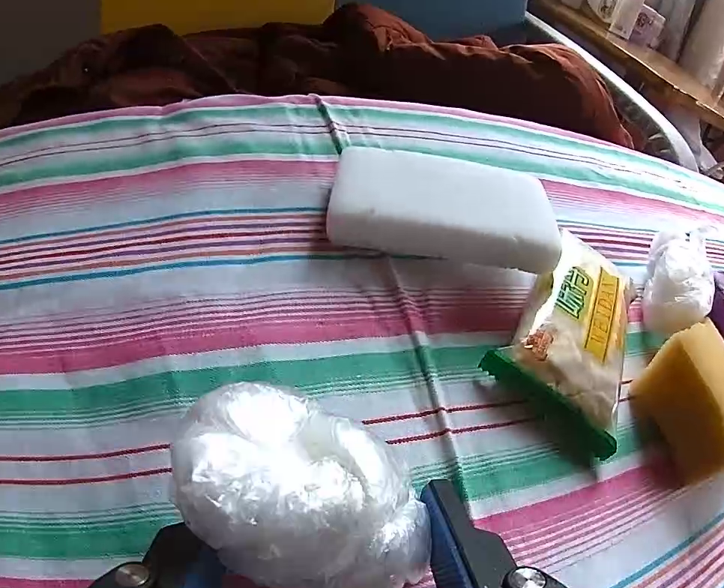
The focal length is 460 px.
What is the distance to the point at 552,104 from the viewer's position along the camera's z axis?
1.235ft

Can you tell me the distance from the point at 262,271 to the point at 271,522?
0.112 meters

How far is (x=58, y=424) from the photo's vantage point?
116 millimetres

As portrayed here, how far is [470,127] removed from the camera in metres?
0.297

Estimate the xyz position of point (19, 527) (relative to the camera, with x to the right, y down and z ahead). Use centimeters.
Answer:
(-9.9, 6.4, 9.3)

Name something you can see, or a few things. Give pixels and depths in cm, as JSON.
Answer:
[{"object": "wooden side table", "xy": [668, 76], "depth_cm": 73.8}, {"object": "striped tablecloth", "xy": [106, 308], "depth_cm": 14.7}, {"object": "white foam block", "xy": [443, 211], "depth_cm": 17.7}, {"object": "rumpled dark red cloth", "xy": [330, 61], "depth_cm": 52.1}, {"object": "green-edged snack packet", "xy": [570, 346], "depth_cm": 15.8}]

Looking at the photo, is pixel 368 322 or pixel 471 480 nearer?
pixel 471 480

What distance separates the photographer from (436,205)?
179 mm

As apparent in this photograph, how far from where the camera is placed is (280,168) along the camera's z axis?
21.8cm

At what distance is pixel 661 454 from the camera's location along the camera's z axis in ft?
0.520

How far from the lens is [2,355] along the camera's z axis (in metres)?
0.127

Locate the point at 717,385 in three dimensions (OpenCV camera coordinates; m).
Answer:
(0.151, 0.031, 0.148)

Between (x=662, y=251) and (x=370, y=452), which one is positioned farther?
(x=662, y=251)

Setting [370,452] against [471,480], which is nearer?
[370,452]

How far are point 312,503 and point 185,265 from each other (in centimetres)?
11.8

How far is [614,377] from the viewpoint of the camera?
6.08 inches

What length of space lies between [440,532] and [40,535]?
11.0cm

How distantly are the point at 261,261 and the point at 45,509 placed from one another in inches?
4.64
